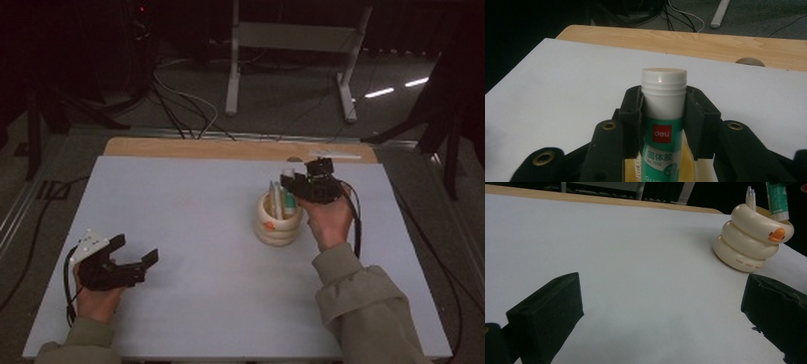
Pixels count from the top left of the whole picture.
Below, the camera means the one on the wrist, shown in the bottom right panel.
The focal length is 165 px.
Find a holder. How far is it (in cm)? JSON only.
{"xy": [752, 239], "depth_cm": 27.0}
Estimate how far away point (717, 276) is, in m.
0.28
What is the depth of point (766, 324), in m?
0.07
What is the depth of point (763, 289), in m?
0.07
